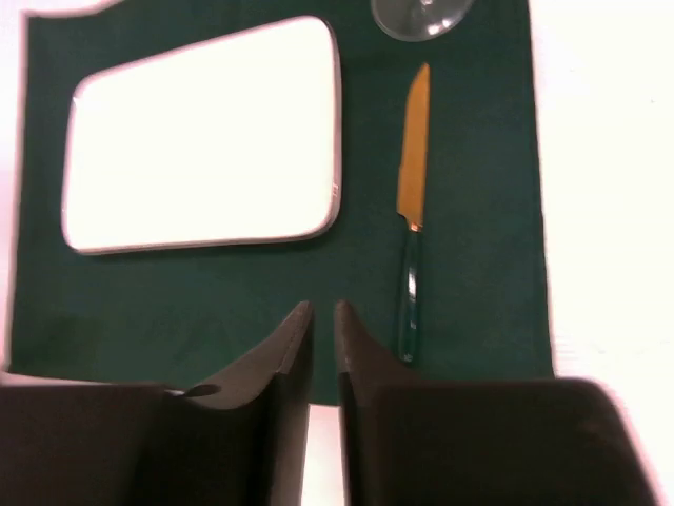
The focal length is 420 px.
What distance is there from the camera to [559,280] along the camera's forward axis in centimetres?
23.7

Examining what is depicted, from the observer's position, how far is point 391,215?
0.27 metres

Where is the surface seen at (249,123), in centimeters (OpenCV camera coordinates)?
(-6.4, -9.4, 29.5)

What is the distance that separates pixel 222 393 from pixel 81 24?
482 mm

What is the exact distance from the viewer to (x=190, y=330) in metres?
0.32

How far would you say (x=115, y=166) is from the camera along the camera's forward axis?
13.43 inches

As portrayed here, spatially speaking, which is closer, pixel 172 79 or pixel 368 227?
pixel 368 227

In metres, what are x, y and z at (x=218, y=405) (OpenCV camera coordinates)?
(-0.018, 0.023, 0.063)

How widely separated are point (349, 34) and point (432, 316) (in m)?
0.21

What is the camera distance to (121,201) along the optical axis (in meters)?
0.33

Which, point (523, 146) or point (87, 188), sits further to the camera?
point (87, 188)

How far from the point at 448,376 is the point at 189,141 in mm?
249

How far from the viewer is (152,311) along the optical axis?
0.33 metres

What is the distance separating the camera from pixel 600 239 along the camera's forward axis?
23.3cm

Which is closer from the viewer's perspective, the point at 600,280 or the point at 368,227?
the point at 600,280

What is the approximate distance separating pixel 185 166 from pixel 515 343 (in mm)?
258

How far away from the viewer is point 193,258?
326 millimetres

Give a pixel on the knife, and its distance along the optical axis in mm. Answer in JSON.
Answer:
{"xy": [414, 212], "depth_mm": 266}
